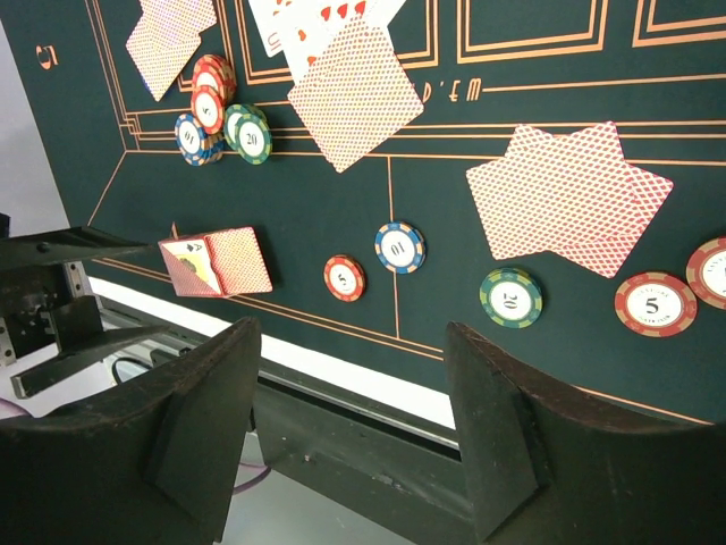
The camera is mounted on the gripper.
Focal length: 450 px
**Question:** Say whether point (496, 256) sits closer to the lens than point (720, 319) does.
**Answer:** nope

**Question:** distance point (720, 319) and point (496, 256)
**Answer:** ~12.5 cm

**Question:** If I'm looking through this camera, how far away is point (108, 136)?
**Answer:** ~51.4 cm

**Question:** What depth would a depth sensor at the camera report for point (248, 124)?
**Answer:** ~35.4 cm

**Question:** Work out whether point (78, 338) or point (231, 420) is the more distant one.
**Answer:** point (78, 338)

